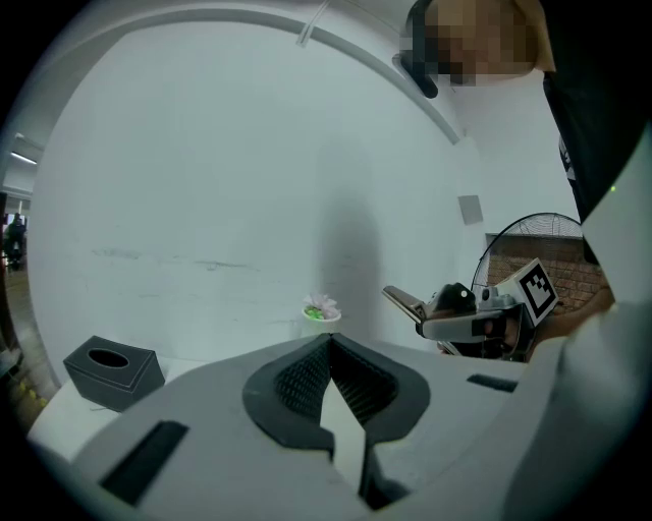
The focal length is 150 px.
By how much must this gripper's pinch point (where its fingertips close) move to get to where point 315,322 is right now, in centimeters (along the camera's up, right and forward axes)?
(-5.8, -2.6, 15.2)

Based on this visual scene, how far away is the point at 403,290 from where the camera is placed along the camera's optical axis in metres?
0.643

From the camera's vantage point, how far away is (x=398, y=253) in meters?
0.605

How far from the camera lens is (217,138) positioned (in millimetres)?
292

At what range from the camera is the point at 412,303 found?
0.215 m

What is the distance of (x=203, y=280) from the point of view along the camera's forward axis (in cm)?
32.1

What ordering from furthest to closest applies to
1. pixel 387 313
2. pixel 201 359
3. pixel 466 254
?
pixel 466 254 → pixel 387 313 → pixel 201 359

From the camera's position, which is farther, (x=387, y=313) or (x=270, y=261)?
(x=387, y=313)

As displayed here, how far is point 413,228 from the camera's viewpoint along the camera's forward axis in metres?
0.636

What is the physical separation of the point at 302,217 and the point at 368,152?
0.369m

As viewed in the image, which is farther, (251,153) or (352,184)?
(352,184)

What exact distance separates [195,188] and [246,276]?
0.845 feet

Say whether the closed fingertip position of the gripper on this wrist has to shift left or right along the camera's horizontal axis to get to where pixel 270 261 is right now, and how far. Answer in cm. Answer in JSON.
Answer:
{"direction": "left", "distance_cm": 15.2}

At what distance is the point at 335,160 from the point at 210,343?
659 mm

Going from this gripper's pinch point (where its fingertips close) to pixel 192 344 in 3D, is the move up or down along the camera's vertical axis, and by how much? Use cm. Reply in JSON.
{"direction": "down", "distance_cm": 17.9}

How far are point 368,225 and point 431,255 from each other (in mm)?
475

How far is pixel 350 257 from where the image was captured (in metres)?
0.500

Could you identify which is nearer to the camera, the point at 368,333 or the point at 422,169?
the point at 368,333

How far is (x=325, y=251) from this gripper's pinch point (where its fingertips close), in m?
0.357

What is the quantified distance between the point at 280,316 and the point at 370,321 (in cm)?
34.6

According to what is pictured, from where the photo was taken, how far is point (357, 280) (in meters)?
0.520

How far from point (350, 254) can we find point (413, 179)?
50.3 cm

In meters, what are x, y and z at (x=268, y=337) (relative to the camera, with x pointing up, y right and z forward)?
(-0.224, -0.164, 0.401)

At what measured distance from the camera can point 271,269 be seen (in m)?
0.395

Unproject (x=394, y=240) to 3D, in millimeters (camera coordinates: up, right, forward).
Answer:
(77, 279, 586)

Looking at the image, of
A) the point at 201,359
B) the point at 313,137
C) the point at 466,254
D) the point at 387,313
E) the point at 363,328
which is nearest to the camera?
the point at 201,359

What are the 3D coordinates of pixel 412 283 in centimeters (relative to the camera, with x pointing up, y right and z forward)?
(-11.3, 40.9, 66.8)
